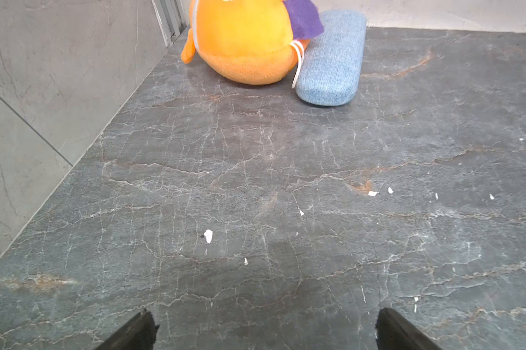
Estimate how much forward motion is left before the fingertips come level with the orange plush toy @ x=243, y=42.
=> 17.0 cm.
Is the pale blue oblong case @ x=332, y=56 left or right of the robot hand?
=> Right.
Lining up with the orange plush toy @ x=243, y=42 — what's the left/right and up/down move for the gripper?
=> 1.9 cm to the left, then 10.9 cm up.
